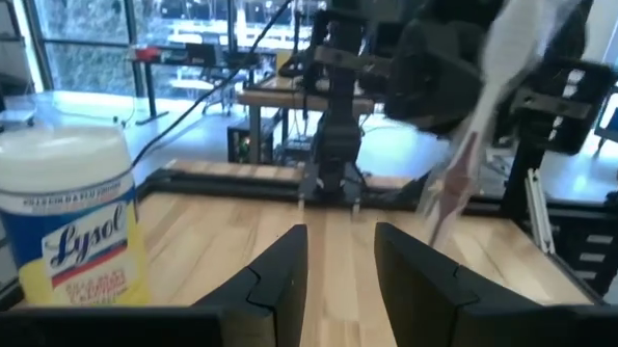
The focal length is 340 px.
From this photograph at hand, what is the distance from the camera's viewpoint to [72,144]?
0.284 metres

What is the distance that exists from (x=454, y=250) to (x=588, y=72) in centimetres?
39.6

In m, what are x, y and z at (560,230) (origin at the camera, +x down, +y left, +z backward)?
(0.110, -0.491, -0.640)

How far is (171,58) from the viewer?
393.3cm

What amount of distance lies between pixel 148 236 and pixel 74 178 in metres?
0.285

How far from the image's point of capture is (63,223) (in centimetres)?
28.3

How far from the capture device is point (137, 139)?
3.717 metres

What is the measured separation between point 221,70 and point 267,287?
423.4 cm

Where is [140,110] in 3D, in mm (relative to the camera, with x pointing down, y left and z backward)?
(-858, 2296, -4617)

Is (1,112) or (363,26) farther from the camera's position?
(1,112)

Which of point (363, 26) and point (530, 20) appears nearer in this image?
point (530, 20)

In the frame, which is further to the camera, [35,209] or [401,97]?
[35,209]

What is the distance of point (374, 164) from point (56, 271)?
2913 millimetres

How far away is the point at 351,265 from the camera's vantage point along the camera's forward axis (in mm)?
494

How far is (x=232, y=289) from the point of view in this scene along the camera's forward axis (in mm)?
63

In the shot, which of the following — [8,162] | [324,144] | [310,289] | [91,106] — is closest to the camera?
[8,162]

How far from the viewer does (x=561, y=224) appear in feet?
2.093

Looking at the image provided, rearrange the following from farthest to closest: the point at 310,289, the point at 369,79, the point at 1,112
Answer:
the point at 1,112
the point at 310,289
the point at 369,79

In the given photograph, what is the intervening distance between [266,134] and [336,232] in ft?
6.050

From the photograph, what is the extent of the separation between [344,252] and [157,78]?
184.38 inches

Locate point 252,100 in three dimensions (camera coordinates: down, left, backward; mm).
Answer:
(-406, 309, -1876)

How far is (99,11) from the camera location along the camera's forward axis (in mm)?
4403

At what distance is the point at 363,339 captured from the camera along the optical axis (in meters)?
0.370
